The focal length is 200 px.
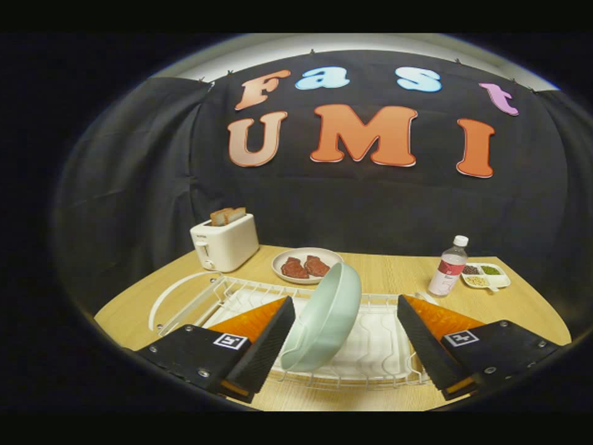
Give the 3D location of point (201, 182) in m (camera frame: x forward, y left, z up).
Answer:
(0.882, 0.467, 0.217)

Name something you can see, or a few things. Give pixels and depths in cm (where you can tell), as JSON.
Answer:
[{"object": "white toaster", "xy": [225, 242], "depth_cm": 51.4}, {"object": "white wire dish rack", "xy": [371, 353]}, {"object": "pale green plate", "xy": [325, 317]}, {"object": "clear bottle", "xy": [448, 266]}]

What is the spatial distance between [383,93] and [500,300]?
31.65 inches

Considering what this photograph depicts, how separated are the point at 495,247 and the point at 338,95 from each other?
86.7 centimetres

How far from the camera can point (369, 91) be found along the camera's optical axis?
1.717 ft

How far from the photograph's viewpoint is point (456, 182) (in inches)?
19.22

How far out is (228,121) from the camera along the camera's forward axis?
2.573 feet

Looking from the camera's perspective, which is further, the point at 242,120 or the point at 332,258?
the point at 242,120

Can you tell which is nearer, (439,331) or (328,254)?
(439,331)

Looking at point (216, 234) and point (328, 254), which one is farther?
point (328, 254)

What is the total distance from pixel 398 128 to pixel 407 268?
512mm

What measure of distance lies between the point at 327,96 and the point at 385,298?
2.420ft

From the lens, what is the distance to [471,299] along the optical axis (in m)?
0.307

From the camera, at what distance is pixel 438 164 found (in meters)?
0.501

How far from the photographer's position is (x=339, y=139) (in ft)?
2.024

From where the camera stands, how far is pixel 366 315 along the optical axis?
333 mm

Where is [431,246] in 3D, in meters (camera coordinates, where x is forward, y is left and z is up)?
(0.582, -0.461, -0.095)

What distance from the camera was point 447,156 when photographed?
479 mm
